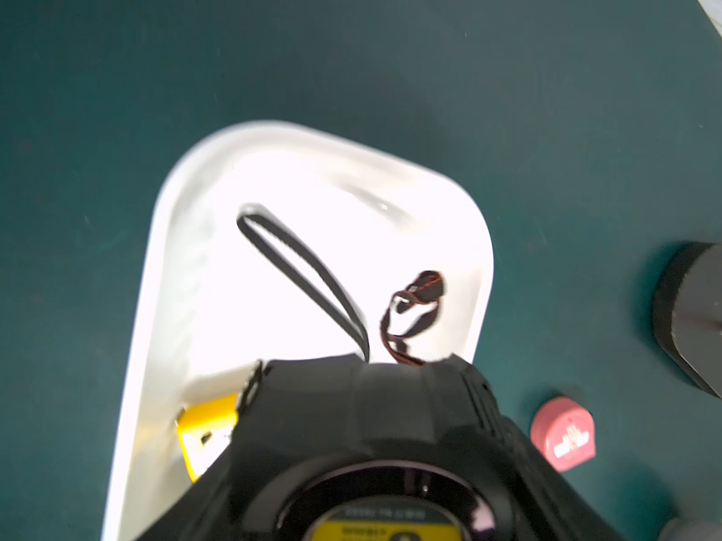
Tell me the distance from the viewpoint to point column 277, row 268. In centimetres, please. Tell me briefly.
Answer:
Point column 277, row 268 is at a depth of 19.8 cm.
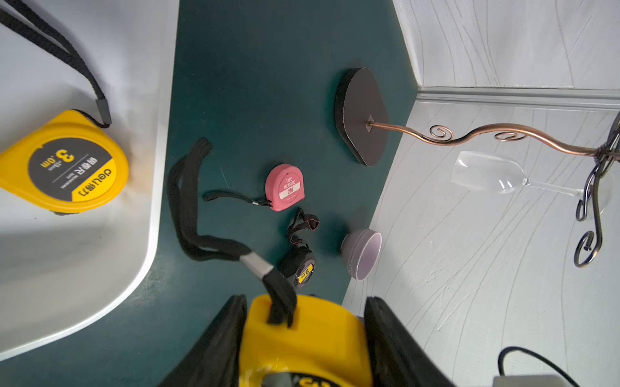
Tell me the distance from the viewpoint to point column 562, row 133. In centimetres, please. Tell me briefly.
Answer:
Point column 562, row 133 is at a depth of 48.5 cm.
